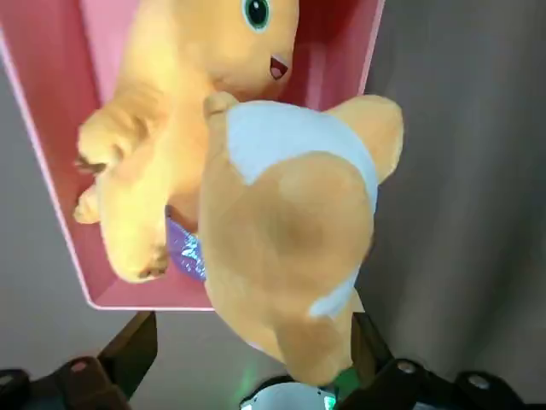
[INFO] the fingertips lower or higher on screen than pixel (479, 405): higher
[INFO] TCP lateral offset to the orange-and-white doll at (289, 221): 1.5cm right
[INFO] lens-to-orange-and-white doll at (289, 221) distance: 14.7cm
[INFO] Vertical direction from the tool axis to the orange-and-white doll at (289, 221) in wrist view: up
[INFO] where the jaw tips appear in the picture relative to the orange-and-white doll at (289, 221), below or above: below
